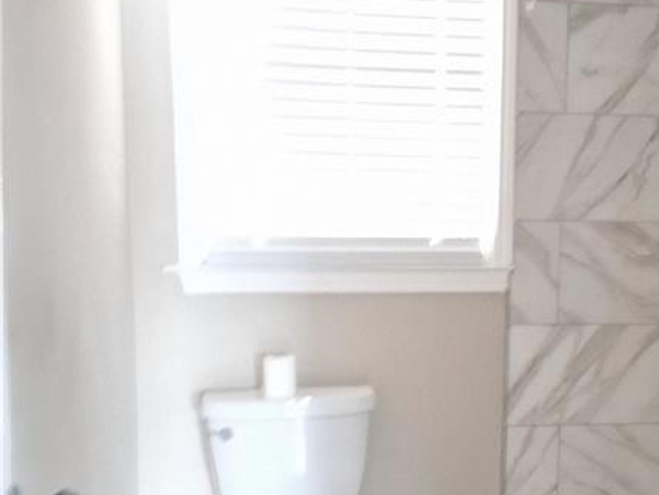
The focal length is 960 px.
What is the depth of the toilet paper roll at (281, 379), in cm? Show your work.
Edges: (278, 353), (278, 400)
True size: about 12.5 cm
Size in the image = 400 - 353 = 47 px
Depth = focal length * true size / size in the image = 960 * 12.5 / 47 = 255.3 cm
